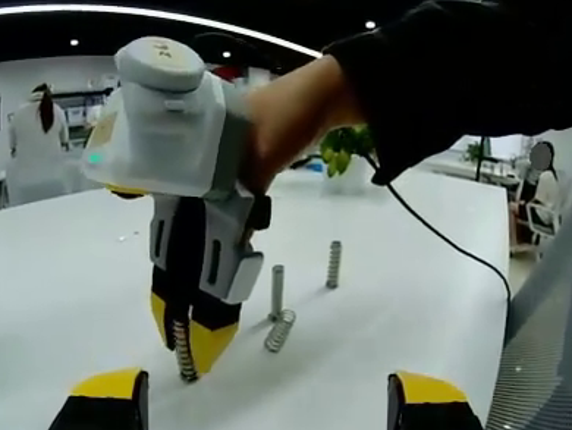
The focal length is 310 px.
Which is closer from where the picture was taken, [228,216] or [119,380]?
[119,380]

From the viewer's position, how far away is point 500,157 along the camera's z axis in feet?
9.609

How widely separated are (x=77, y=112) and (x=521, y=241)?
22.255ft

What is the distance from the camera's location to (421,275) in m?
0.414

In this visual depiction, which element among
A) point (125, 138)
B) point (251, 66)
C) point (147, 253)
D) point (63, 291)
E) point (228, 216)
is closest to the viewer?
point (125, 138)

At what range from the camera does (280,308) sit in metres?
0.302

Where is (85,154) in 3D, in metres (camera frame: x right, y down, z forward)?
(-0.103, -0.033, 0.134)

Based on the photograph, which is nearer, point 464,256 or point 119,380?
point 119,380

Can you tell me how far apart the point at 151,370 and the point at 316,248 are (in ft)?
1.120

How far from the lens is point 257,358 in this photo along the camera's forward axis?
244 millimetres

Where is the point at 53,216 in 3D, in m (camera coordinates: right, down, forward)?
(-0.606, -0.005, 0.646)

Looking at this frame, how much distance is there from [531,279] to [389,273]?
209 mm

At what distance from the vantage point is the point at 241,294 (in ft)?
0.587

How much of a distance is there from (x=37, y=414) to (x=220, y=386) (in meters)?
0.153

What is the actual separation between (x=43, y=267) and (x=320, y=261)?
1.427 ft

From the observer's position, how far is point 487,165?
9.571 ft

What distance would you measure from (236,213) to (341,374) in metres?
0.161

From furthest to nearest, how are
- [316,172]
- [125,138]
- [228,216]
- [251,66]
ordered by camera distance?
1. [251,66]
2. [316,172]
3. [228,216]
4. [125,138]

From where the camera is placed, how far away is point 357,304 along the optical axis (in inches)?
13.25

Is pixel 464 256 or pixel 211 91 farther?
pixel 464 256

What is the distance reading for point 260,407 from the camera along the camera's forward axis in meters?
0.191

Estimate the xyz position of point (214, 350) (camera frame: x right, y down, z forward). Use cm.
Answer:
(-4.7, 8.9, 18.8)

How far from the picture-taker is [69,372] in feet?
0.625
